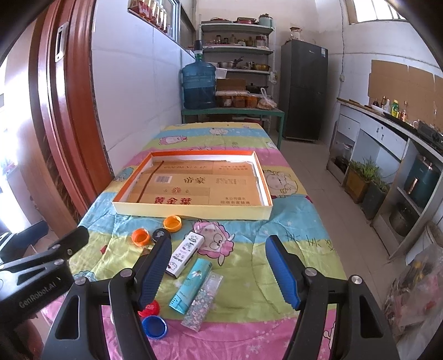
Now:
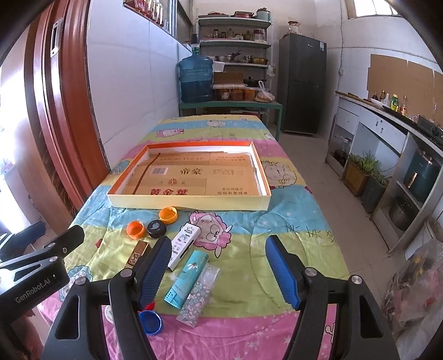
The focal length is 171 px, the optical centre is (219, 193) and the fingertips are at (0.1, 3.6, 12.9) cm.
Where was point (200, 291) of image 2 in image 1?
[204, 297]
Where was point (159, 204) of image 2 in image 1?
[163, 212]
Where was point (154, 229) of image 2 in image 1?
[159, 237]
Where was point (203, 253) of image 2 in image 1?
[207, 261]
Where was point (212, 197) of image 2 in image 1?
[215, 206]
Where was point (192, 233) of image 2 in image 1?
[195, 241]
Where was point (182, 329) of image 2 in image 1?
[186, 333]
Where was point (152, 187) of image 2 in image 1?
[156, 195]
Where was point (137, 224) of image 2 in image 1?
[142, 232]
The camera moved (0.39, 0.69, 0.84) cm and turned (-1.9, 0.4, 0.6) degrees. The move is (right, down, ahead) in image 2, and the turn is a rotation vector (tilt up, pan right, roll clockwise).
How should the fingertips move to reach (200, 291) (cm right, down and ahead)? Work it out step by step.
In image 1: (204, 297)
Lens distortion: too large to triangulate
Depth by eye ≈ 16.5 cm
Right of the camera ≈ -2.1 cm
Down from the camera ≈ 10.8 cm
Offset = (right, down, depth) - fingertips = (-2.1, 10.8, 16.5) - (0.1, 3.6, 12.9) = (-2.2, 7.2, 3.6) cm
If I closed now, would that point be between the fingertips? no
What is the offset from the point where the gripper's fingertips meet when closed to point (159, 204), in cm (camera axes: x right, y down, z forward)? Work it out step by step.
In image 1: (163, 212)
Lens distortion: small
Without the rotation = (163, 212) rotated by (1.9, -0.4, -0.6) degrees = (162, 207)
Shift in x = 162 - 159 = 3 px, too small to triangulate
Depth by eye ≈ 28.0 cm
Right of the camera ≈ -10.4 cm
Down from the camera ≈ 1.9 cm
Offset = (right, down, depth) - fingertips = (-10.4, 1.9, 28.0) - (0.1, 3.6, 12.9) = (-10.5, -1.7, 15.1) cm
If I closed now, would that point be between the fingertips? no
